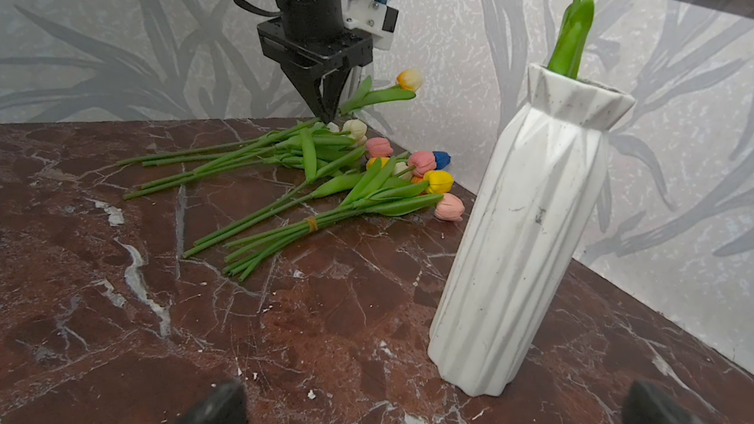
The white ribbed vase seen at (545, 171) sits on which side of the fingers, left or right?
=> Right
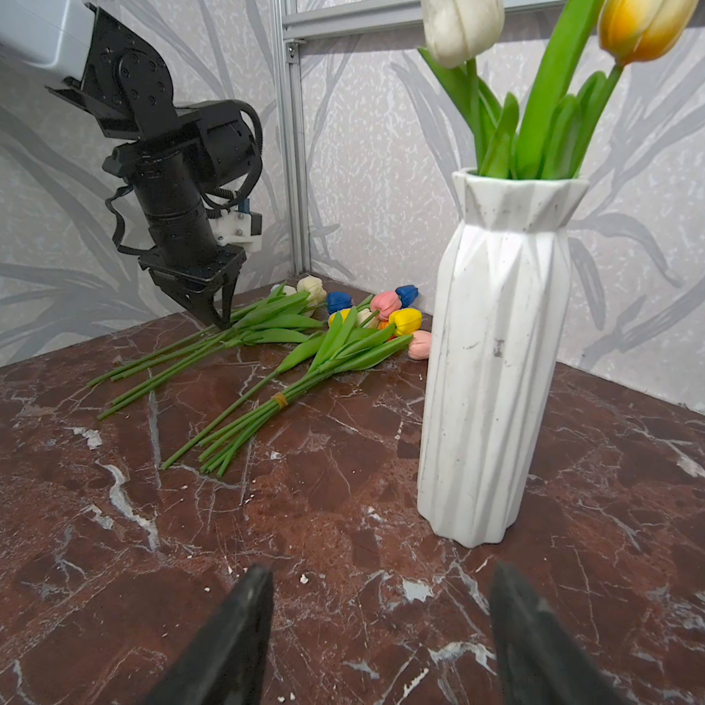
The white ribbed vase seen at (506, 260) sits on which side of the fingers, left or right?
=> Right
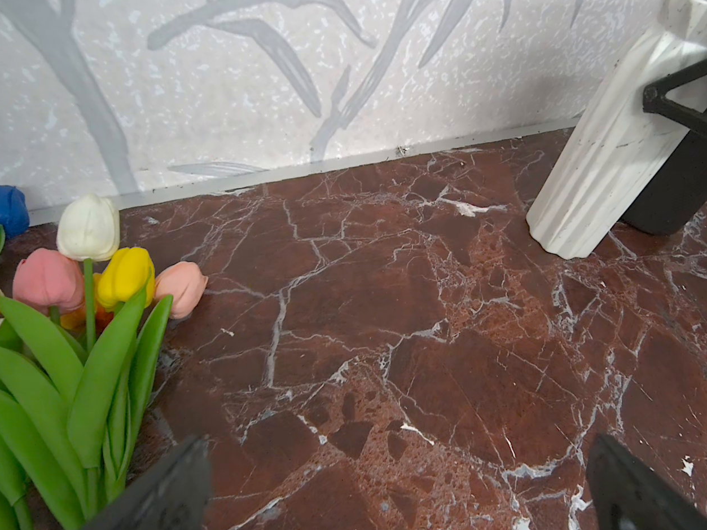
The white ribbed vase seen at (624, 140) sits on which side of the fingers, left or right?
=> Right
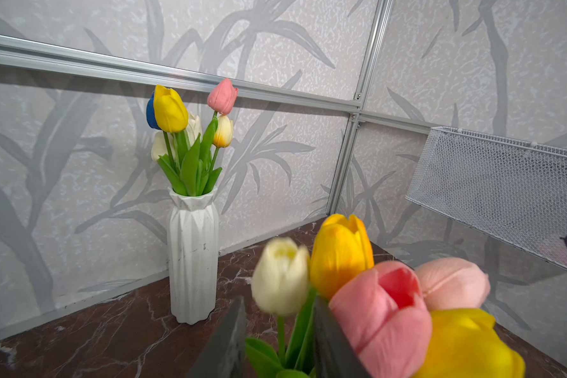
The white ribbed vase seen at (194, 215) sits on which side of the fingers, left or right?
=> Left
